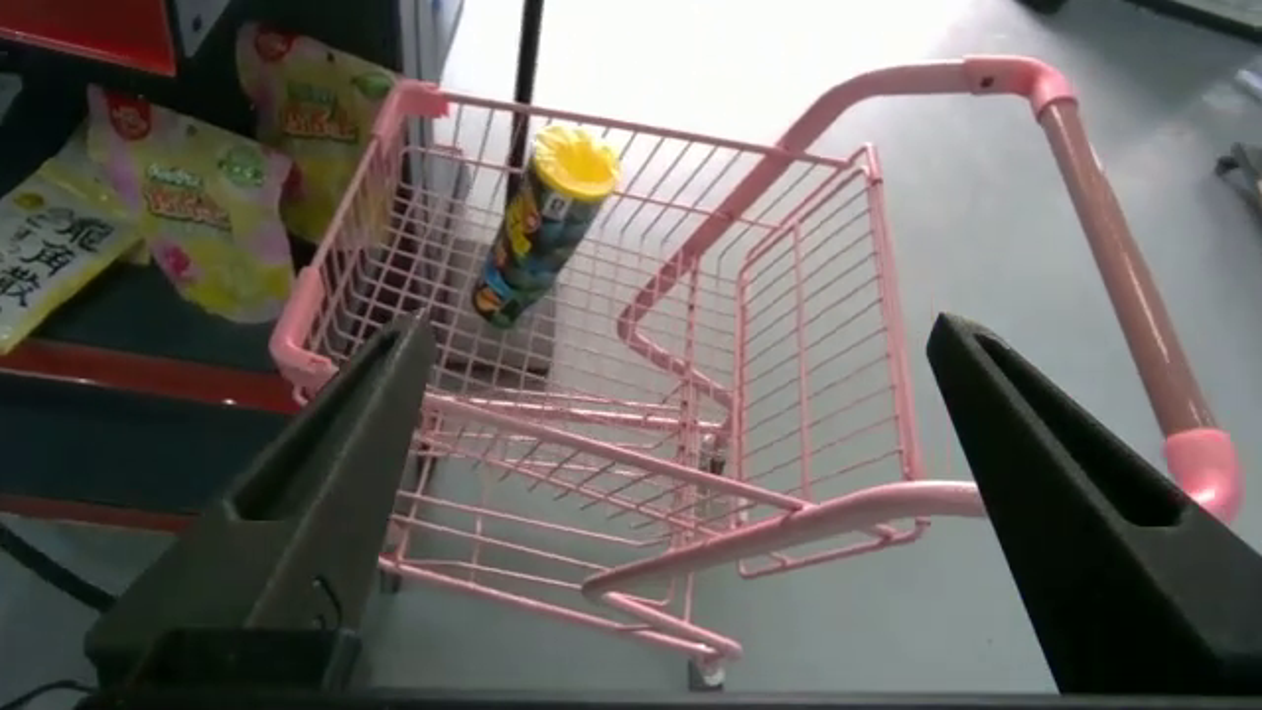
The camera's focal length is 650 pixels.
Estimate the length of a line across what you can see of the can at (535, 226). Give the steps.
Physical size ≈ 6.5 cm
Opposite edges: (505, 214), (578, 244)
Size in pixels = √((578 - 505)² + (244 - 214)²) = 79 px
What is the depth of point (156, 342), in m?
0.629
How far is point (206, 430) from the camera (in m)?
0.972
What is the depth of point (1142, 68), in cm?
278.4
